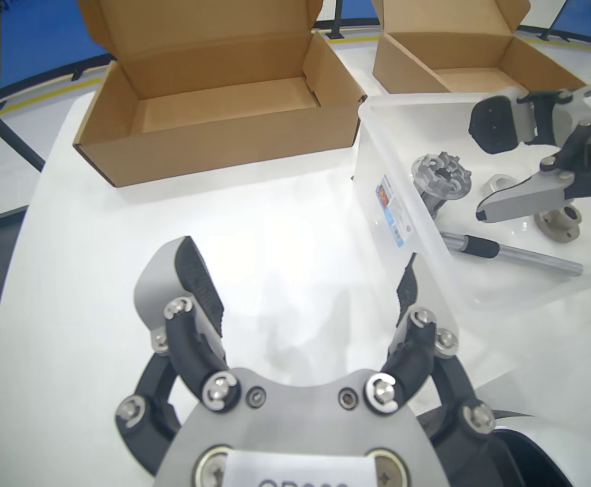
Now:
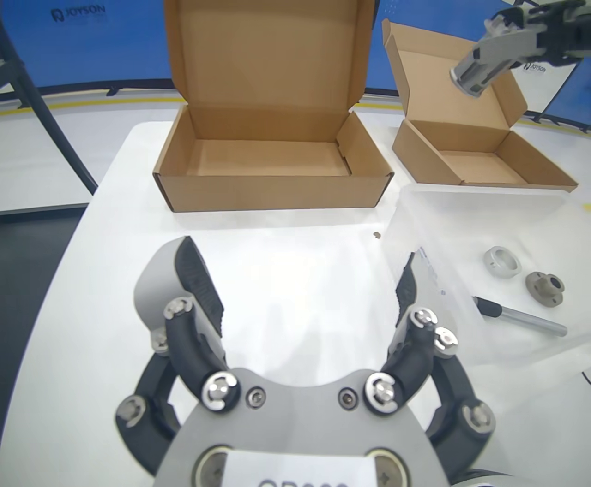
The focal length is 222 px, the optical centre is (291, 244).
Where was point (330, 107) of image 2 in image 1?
[287, 29]
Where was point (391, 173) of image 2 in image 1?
[364, 96]
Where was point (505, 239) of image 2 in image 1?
[510, 165]
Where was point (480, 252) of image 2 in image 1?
[478, 184]
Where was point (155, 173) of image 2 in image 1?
[76, 144]
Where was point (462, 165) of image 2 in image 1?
[460, 83]
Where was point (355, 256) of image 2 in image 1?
[328, 207]
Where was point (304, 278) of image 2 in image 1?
[268, 240]
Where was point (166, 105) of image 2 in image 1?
hidden
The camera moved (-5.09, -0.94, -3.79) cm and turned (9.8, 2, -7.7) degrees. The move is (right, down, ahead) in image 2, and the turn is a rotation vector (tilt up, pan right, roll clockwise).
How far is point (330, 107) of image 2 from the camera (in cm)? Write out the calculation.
In image 1: (287, 29)
Lens distortion: too large to triangulate
Depth: about 41.3 cm
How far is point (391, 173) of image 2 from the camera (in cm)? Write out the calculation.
In image 1: (364, 96)
Lens distortion: small
With the camera's turn undone = (364, 96) rotated by (-9.8, -2, 7.7) degrees = (364, 156)
Shift in x = 364 - 391 = -27 px
Pixels from centre = 364 - 291 = 73 px
Depth = (focal length * move right - pixels from centre * move ahead) / shift = (222 * (-5.09) - 73 * (-3.79)) / (-27) = (-1129.98 - (-276.67)) / (-27) = -853.31 / (-27) = 31.6 cm
